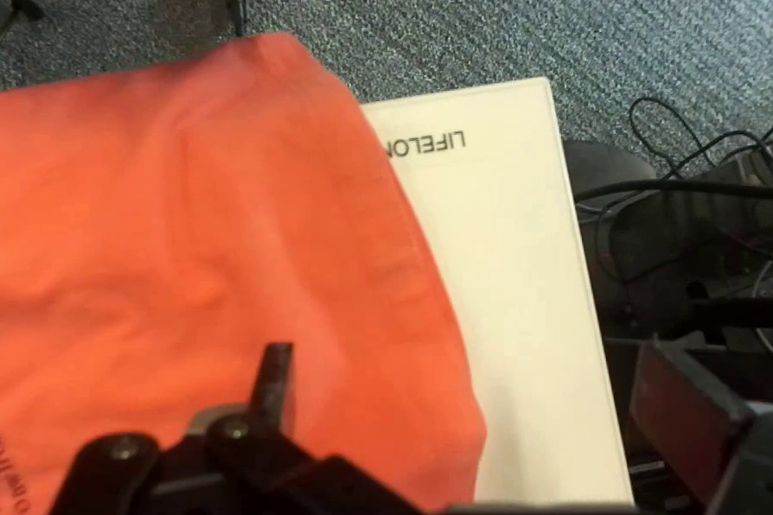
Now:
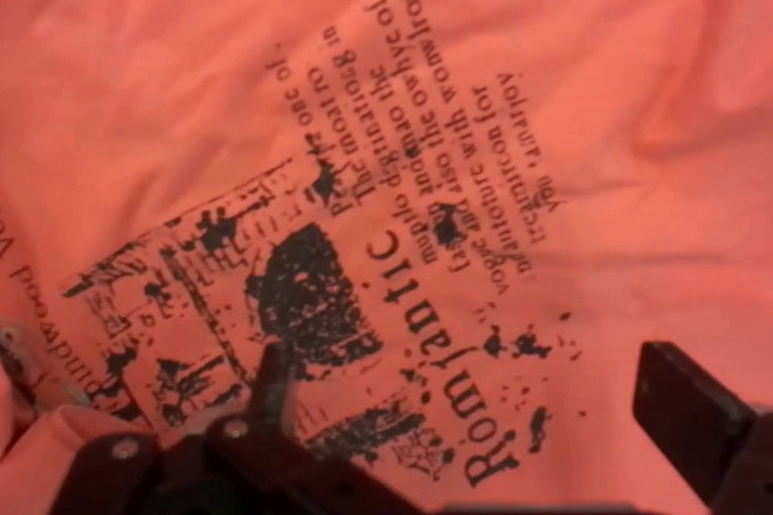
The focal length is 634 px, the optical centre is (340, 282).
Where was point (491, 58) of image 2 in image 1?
hidden
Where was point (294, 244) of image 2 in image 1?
out of view
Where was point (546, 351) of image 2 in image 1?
out of view
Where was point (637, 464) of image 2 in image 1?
out of view
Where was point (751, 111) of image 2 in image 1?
out of view
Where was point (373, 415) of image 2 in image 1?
out of view
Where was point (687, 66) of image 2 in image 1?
hidden
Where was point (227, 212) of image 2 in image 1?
out of view
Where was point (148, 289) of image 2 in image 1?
out of view
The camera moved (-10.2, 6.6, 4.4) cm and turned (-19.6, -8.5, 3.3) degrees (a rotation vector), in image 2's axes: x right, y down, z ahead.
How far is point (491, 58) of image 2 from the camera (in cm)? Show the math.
Same point in image 1: hidden, so can't triangulate
Depth by eye ≈ 19.7 cm
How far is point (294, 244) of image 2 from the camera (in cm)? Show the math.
Same point in image 1: out of view, so can't triangulate
Depth by eye ≈ 21.0 cm
